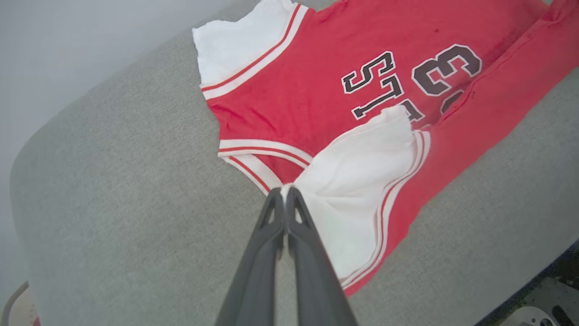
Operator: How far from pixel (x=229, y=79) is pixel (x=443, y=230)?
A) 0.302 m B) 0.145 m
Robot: A
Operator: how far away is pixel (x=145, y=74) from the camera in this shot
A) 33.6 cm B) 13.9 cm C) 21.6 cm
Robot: A
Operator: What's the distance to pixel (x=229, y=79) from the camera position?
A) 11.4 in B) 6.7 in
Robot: A
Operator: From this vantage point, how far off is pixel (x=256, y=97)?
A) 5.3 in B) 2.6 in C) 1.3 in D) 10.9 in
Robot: D
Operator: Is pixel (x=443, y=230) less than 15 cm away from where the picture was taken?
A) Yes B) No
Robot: B
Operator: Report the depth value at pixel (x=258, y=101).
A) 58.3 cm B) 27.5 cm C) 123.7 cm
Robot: B
